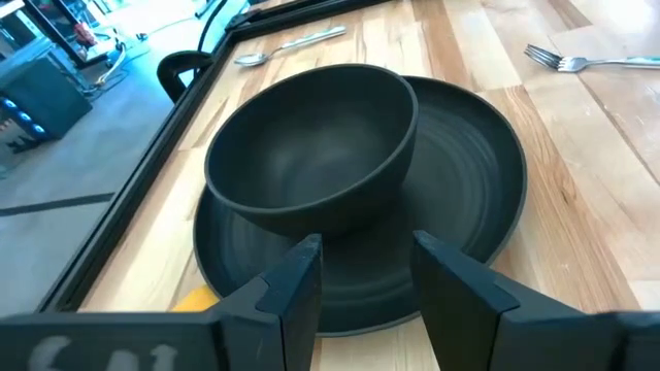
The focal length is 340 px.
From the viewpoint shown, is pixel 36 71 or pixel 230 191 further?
pixel 36 71

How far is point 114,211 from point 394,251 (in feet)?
0.91

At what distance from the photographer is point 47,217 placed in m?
1.84

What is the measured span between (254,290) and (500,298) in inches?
1.88

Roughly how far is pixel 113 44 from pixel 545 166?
418.8cm

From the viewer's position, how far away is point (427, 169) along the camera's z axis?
26.1cm

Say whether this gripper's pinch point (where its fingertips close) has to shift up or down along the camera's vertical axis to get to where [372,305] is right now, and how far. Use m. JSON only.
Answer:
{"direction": "down", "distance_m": 0.050}

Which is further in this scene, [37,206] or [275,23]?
[37,206]

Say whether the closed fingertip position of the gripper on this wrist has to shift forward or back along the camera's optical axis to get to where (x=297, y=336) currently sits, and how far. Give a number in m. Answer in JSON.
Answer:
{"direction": "back", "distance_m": 0.040}

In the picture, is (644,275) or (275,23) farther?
(275,23)

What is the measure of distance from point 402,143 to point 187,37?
365.0 cm

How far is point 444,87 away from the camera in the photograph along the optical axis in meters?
0.28

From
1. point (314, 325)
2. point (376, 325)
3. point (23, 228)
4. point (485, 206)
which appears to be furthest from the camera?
point (23, 228)

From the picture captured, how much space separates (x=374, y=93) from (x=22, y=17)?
3688mm

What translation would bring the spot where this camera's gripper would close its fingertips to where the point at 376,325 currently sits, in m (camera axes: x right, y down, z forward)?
(0.012, 0.051, 0.062)

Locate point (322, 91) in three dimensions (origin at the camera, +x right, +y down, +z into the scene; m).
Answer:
(-0.009, -0.080, 0.272)

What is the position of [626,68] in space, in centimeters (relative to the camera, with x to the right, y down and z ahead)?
(24.8, -10.2, 27.9)

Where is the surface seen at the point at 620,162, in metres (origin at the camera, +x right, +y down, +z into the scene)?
(0.197, -0.018, 0.226)

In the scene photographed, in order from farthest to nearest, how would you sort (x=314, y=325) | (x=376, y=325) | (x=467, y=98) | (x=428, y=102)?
(x=428, y=102)
(x=467, y=98)
(x=376, y=325)
(x=314, y=325)

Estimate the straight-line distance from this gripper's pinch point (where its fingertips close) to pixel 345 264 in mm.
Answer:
121

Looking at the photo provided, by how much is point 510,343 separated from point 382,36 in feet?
1.47

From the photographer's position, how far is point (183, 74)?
523 mm

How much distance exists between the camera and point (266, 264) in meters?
0.24

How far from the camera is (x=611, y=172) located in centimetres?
22.3

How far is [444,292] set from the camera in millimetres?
78

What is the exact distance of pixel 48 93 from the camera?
2.46 m

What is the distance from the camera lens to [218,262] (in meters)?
0.24
